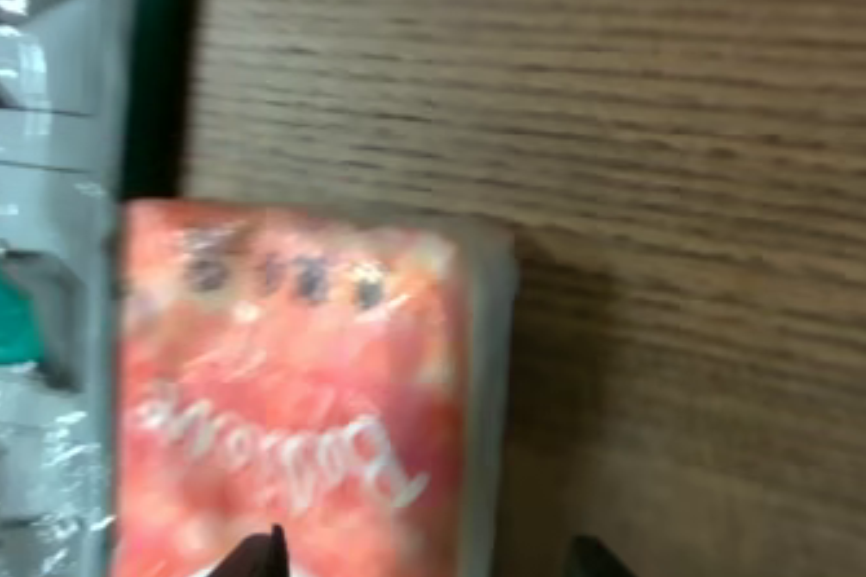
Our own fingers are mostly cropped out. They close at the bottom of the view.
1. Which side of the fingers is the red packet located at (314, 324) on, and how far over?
Left: 0.014 m.
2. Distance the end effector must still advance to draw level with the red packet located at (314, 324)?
0.023 m.
